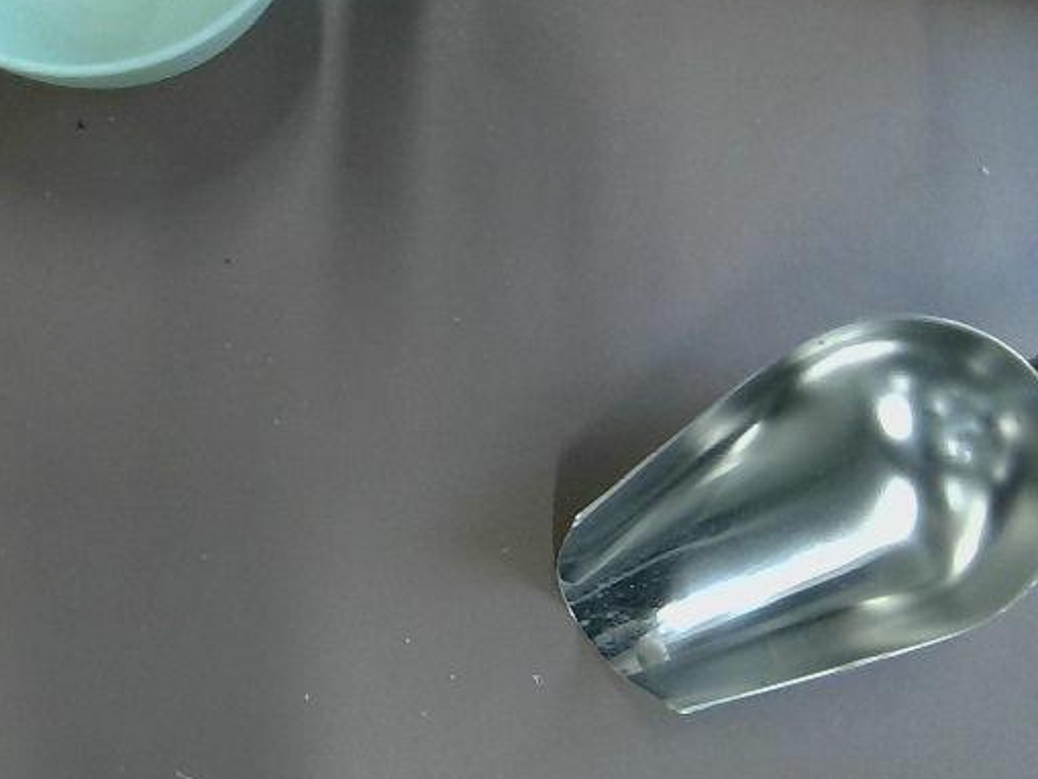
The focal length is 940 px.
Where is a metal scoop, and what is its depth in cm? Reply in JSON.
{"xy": [837, 521], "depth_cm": 29.7}
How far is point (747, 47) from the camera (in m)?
0.32
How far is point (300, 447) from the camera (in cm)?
31.0
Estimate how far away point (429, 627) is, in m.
0.31
